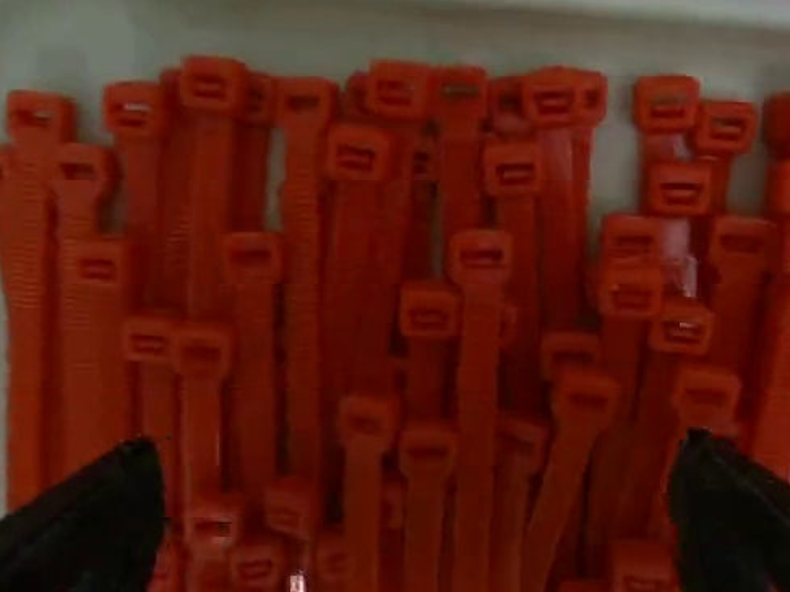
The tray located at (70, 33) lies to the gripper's left.
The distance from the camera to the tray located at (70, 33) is 10.4 cm.
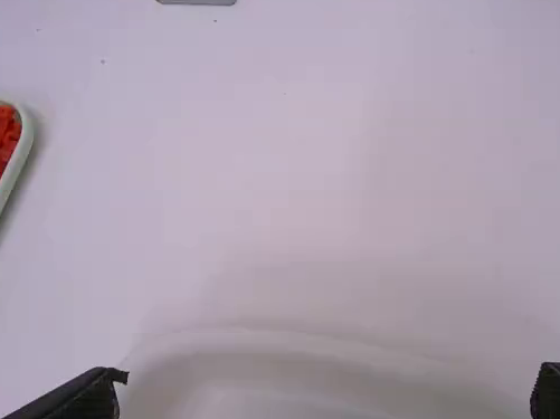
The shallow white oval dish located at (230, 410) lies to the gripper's left.
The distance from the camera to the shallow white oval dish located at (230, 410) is 20.7 cm.
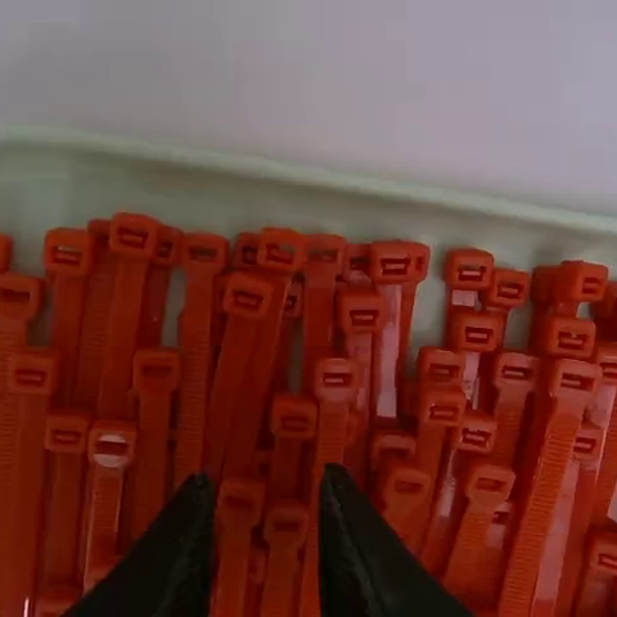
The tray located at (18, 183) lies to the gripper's left.
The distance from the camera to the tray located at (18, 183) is 10.2 cm.
